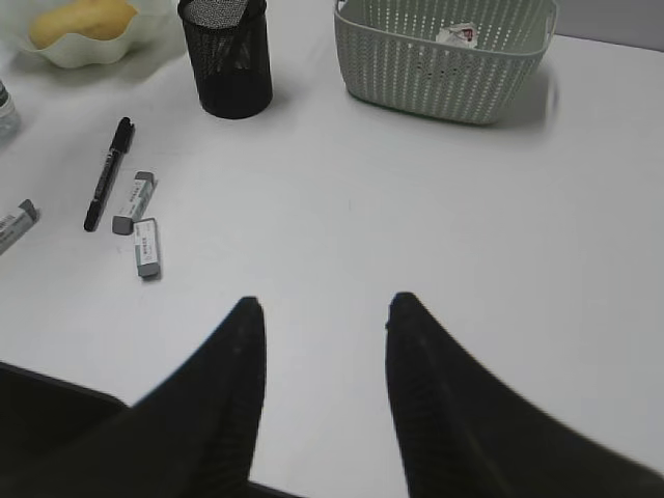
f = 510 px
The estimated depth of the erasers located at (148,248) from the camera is 40 centimetres.
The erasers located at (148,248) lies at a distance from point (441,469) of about 36 centimetres.
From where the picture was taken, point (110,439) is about 7 centimetres away.
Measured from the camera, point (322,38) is 61 centimetres away.
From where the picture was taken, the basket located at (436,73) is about 47 centimetres away.
